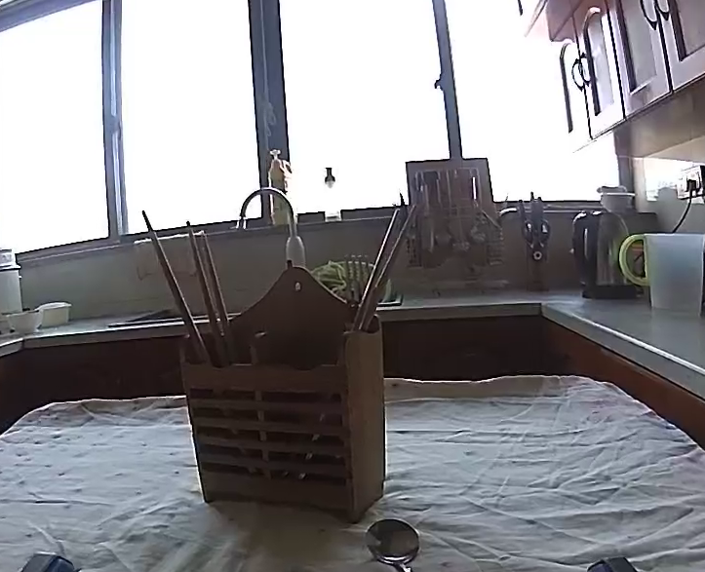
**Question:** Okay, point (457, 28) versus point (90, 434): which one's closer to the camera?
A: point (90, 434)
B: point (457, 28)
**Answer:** A

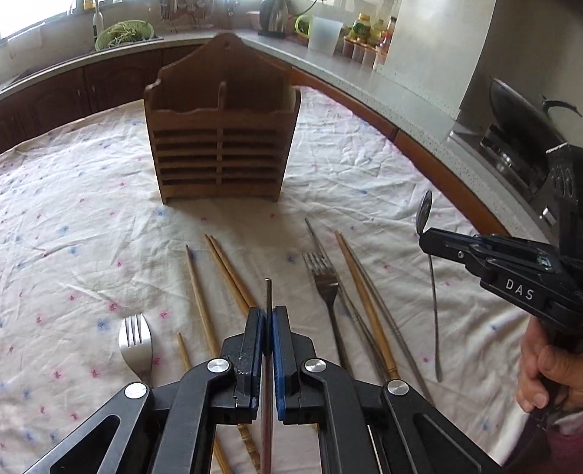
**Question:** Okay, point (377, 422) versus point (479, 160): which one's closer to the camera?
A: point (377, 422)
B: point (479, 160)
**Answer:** A

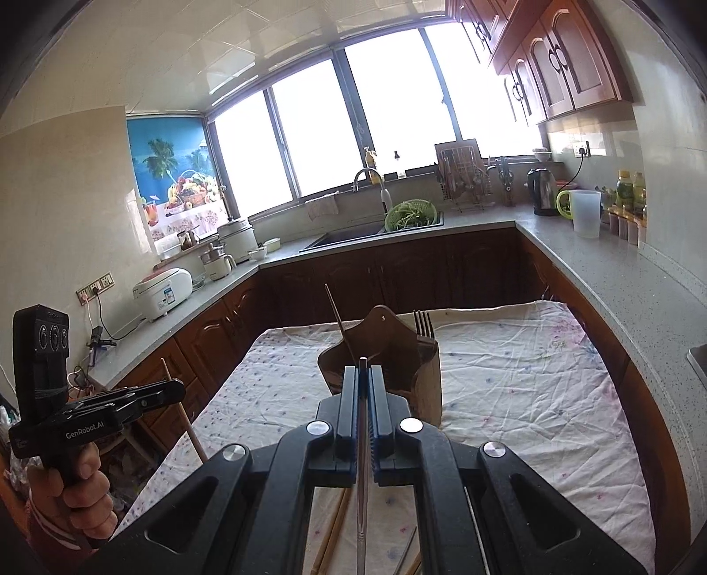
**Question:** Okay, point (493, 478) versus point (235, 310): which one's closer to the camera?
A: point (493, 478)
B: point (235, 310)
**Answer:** A

